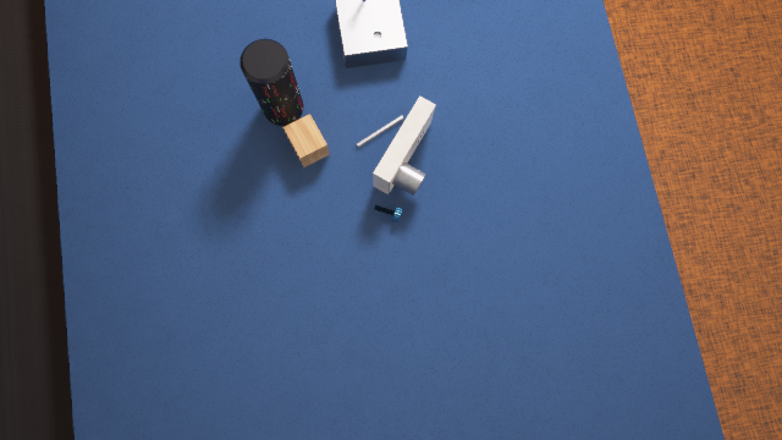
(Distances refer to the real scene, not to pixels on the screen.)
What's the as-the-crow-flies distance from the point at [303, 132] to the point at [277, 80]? approx. 96 millimeters
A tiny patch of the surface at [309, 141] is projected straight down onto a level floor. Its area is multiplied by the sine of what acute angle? approx. 90 degrees
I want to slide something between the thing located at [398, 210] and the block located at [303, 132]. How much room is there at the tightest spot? approx. 90 millimeters
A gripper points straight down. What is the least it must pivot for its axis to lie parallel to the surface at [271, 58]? approx. 90 degrees
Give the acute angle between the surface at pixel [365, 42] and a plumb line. approx. 89 degrees
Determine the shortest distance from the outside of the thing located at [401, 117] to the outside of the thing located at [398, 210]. approx. 80 millimeters
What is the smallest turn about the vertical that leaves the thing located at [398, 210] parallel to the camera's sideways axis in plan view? approx. 17 degrees
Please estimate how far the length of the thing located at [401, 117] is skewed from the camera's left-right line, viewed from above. approx. 34 degrees
